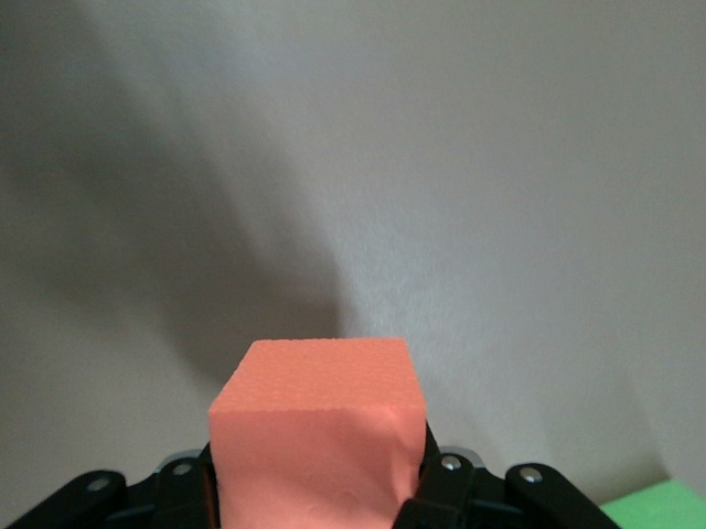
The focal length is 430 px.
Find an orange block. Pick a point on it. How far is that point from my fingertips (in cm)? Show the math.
Where the fingertips would meet: pixel (327, 421), depth ≈ 16.4 cm
Orange block: pixel (317, 419), depth ≈ 11.0 cm
Ahead = object depth - fingertip depth = 11.0 - 16.4 = -5.4 cm
Right of the fingertips ≈ 0.1 cm
Down from the fingertips ≈ -2.0 cm
Straight-line distance = √(ahead² + right² + down²) = √((-5.4)² + 0.1² + (-2.0)²) = 5.8 cm
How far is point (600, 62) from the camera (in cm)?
22.4
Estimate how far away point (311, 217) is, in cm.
21.2
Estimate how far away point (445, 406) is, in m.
0.237
